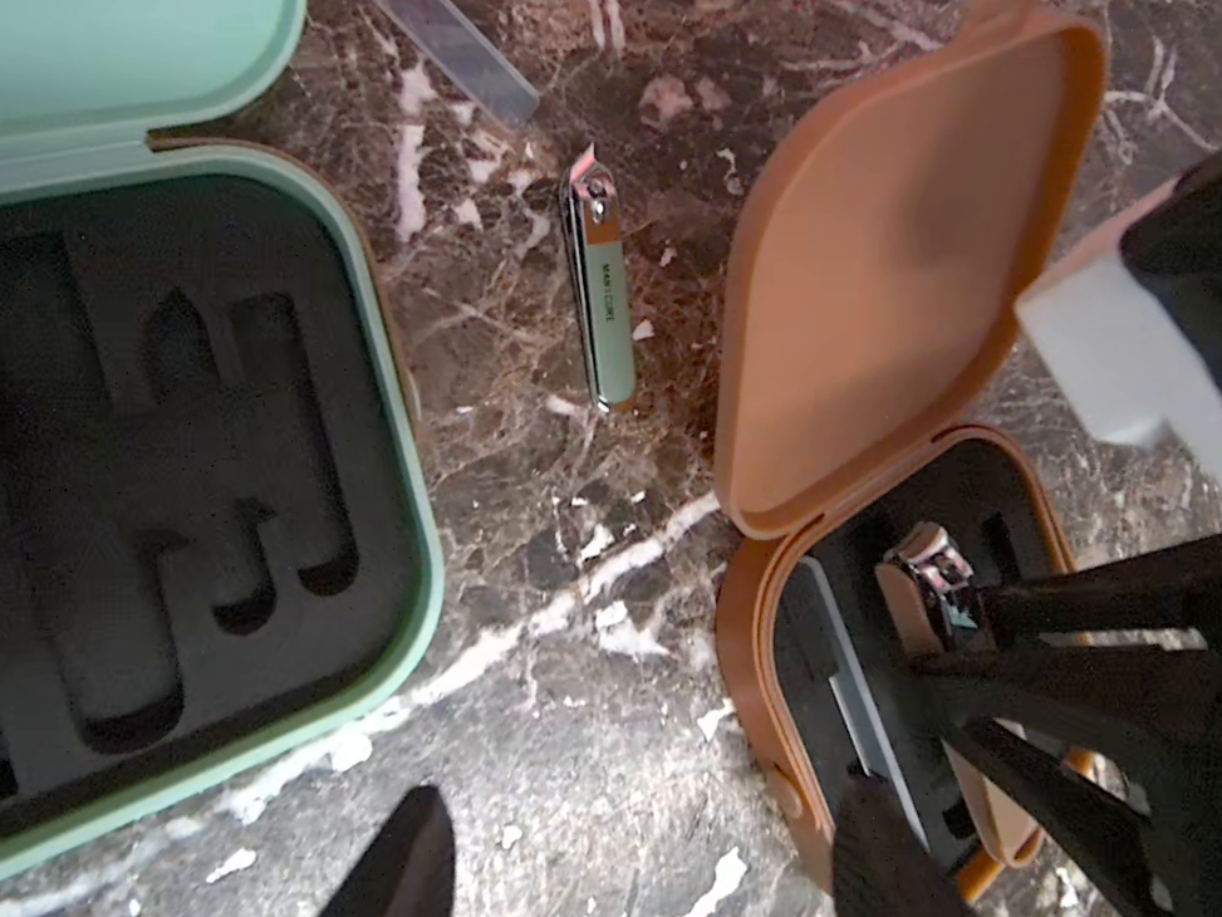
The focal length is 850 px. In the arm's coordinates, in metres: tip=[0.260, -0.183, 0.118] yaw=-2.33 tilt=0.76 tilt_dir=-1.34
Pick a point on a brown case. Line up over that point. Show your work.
Brown case: pixel (897, 231)
Where the gripper would land: (421, 658)
Gap right in the image: about 0.081 m
Gap up in the image: about 0.083 m
Image right, in the arm's axes = (cos(yaw), sin(yaw)) = (cos(-2.33), sin(-2.33)) = (-0.688, -0.725)
Image up, in the arm's axes = (-sin(yaw), cos(yaw)) = (0.725, -0.688)
Move = gap right * image right + gap up * image up = 0.081 * (-0.688, -0.725) + 0.083 * (0.725, -0.688) = (0.004, -0.116) m
Target = tip + move = (0.260, -0.183) + (0.004, -0.116) = (0.264, -0.299) m
Length of the move = sqrt(0.004^2 + (-0.116)^2) = 0.116 m
Lined up to begin with (within 0.02 m)? 0.116 >= 0.02, so no
